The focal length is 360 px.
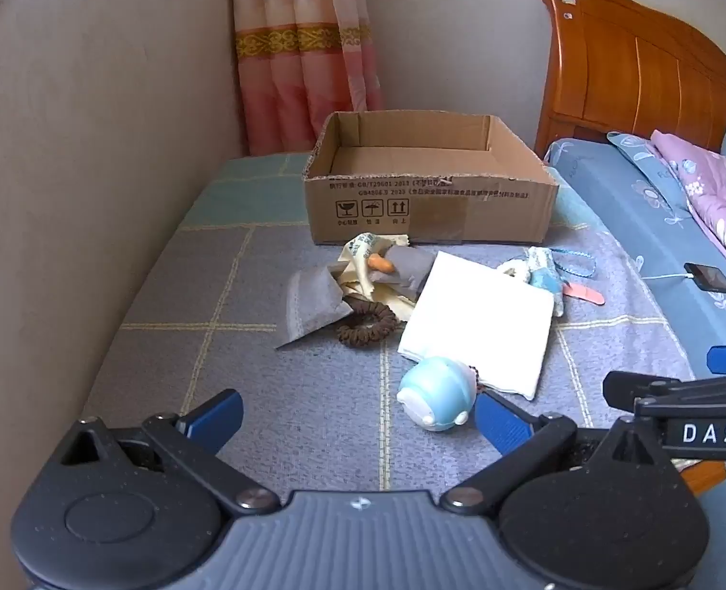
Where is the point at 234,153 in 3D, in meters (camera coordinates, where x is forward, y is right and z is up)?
(0.700, -0.279, 0.311)

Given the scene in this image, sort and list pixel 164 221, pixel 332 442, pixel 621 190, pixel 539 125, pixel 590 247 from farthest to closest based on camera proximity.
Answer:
pixel 539 125, pixel 621 190, pixel 164 221, pixel 590 247, pixel 332 442

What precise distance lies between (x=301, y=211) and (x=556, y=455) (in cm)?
39.2

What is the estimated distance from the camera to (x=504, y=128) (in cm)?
44.0

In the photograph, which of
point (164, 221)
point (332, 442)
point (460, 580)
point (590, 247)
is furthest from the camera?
point (164, 221)

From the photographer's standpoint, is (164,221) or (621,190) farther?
(621,190)

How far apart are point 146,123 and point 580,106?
3.968 ft

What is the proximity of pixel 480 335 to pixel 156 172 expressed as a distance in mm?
420

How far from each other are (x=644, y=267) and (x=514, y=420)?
0.80 m

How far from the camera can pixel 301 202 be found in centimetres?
43.3

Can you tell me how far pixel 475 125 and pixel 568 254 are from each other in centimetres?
27.2

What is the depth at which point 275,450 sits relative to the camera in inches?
8.39

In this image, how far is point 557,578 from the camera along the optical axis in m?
0.03

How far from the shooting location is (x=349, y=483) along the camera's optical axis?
0.20m

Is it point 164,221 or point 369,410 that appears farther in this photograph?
point 164,221

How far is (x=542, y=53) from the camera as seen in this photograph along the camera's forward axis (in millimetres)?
938

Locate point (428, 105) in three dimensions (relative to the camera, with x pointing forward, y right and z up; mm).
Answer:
(1113, 229, 664)

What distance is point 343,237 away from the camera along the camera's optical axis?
14.12 inches

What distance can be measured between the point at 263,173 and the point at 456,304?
371mm

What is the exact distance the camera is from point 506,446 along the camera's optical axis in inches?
4.12

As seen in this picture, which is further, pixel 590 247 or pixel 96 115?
pixel 590 247

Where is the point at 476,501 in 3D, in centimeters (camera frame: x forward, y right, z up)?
(5.6, 2.1, -3.8)

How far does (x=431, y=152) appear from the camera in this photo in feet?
1.68
